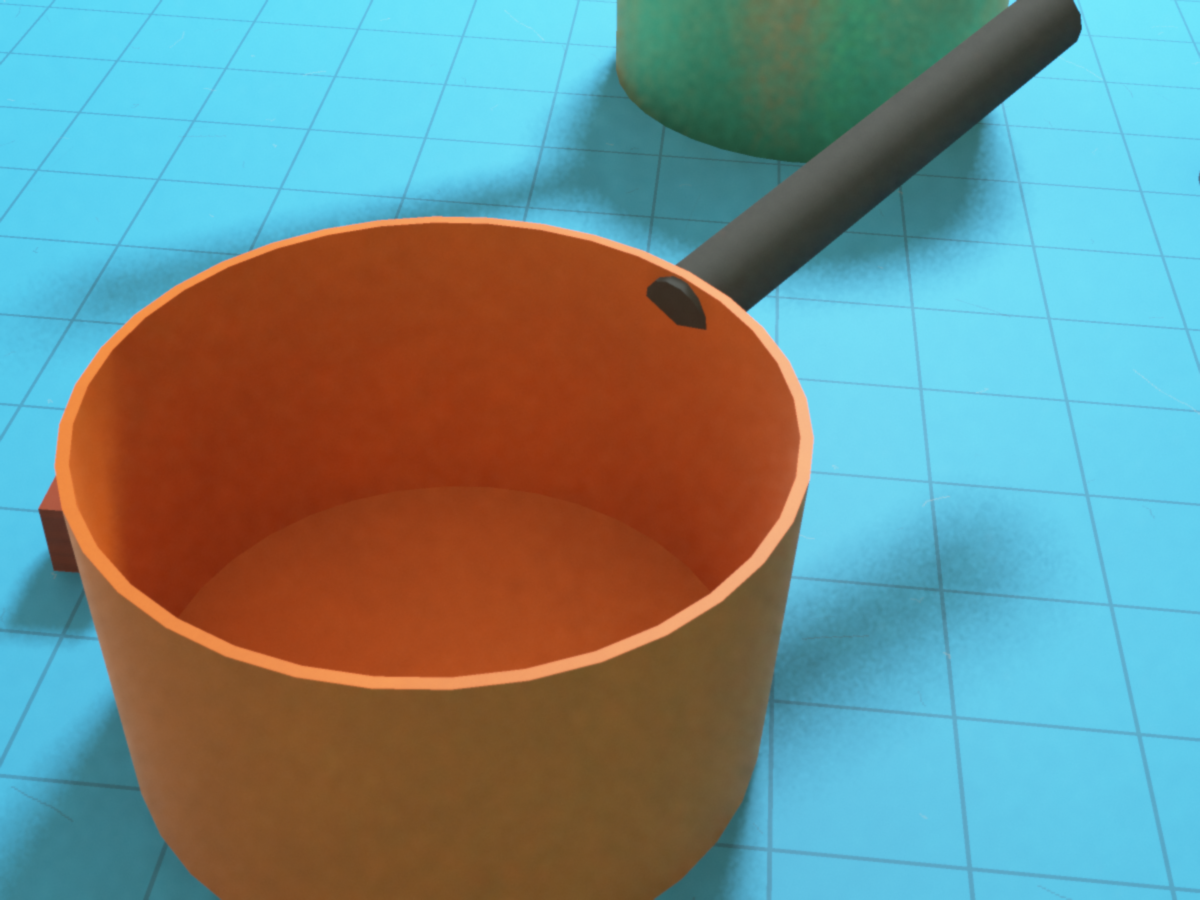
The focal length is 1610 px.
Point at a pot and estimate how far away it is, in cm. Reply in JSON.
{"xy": [471, 531], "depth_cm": 47.1}
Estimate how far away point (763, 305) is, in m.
0.57
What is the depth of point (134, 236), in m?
0.60
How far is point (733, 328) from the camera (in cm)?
40.4
